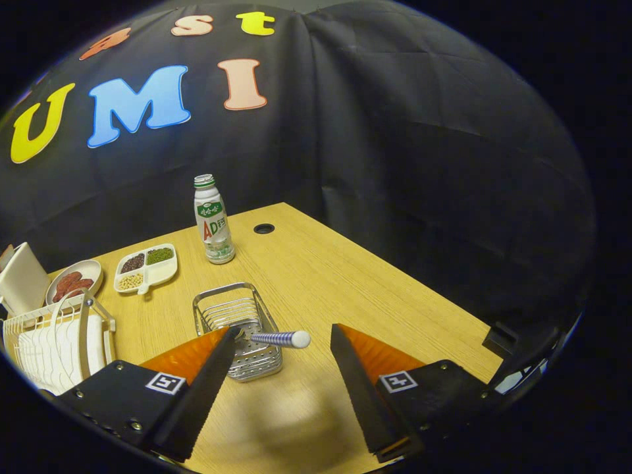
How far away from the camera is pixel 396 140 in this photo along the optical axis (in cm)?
60.1

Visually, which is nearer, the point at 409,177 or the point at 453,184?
the point at 453,184

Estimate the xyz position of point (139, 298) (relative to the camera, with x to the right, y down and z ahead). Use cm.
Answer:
(-31.9, 12.9, 28.1)

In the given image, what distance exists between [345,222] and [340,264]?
1.610 feet

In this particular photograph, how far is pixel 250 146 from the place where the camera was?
0.684 m

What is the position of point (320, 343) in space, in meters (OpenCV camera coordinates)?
(0.010, 0.146, 0.230)

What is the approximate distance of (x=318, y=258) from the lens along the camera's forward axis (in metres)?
0.407

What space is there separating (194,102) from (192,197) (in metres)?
0.393

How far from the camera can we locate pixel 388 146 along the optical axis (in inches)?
24.83

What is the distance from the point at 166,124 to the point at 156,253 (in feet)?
1.567

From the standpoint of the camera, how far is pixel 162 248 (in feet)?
1.350

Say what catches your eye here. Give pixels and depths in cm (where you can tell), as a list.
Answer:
- spoon (280,339)
- basket (258,362): 17.3 cm

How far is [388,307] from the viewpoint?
0.919ft

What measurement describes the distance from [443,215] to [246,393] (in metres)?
0.682

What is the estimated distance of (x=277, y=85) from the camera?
633mm

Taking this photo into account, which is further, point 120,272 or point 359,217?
point 359,217

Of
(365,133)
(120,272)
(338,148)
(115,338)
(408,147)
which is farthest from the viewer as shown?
(338,148)

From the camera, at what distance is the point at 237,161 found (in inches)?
26.73
